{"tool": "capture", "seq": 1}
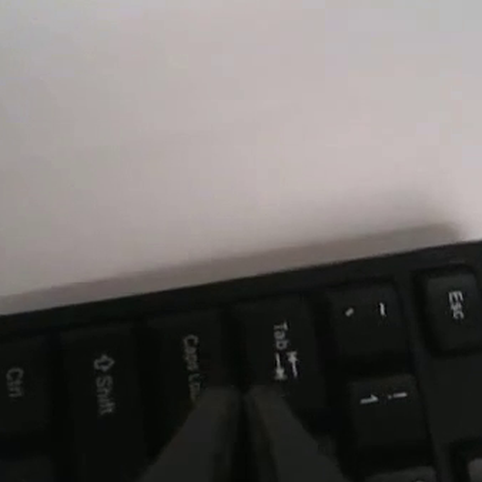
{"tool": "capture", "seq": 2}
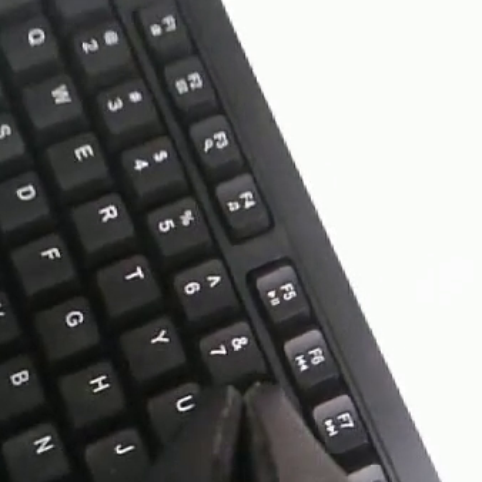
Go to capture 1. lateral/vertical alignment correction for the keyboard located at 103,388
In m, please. 0.028 meters left, 0.000 meters up
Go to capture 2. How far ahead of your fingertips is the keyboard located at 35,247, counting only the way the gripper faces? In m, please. about 0.082 meters
